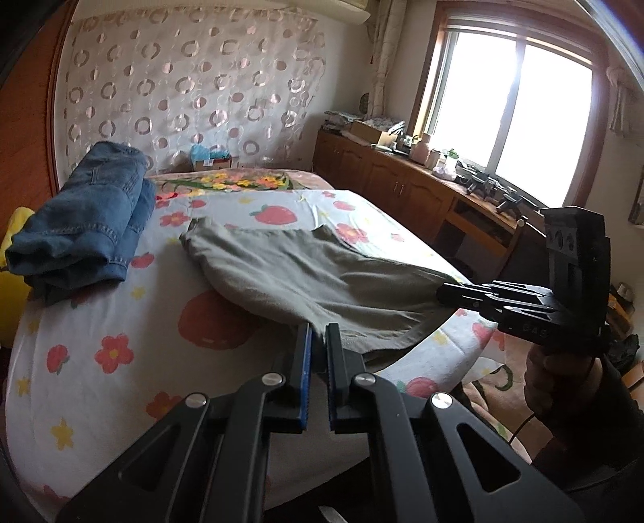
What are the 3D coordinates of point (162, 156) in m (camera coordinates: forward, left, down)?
(1.544, 1.265, -0.889)

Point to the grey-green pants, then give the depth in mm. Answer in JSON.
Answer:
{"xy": [306, 273], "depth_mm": 238}

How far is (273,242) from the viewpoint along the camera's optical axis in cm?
26.7

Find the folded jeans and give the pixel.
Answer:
(85, 229)

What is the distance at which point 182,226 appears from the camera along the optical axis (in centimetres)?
33.8

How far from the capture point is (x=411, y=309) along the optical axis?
198 mm

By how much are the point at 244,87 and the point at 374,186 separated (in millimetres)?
1327

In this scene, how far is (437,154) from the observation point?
56.83 inches

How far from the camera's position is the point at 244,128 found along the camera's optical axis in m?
1.774

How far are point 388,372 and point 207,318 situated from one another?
183 millimetres

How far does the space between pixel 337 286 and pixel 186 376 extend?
0.157m

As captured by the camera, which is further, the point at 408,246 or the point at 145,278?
the point at 408,246

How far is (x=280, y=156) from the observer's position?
205.5 cm

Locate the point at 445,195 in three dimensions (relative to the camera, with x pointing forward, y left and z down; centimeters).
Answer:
(123.5, -71.7, -40.5)

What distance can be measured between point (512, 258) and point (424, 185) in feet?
2.440

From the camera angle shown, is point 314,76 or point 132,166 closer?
point 132,166

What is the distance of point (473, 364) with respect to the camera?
9.94 inches

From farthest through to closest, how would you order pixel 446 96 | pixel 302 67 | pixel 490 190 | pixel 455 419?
pixel 302 67 → pixel 446 96 → pixel 490 190 → pixel 455 419

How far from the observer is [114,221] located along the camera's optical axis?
0.654ft
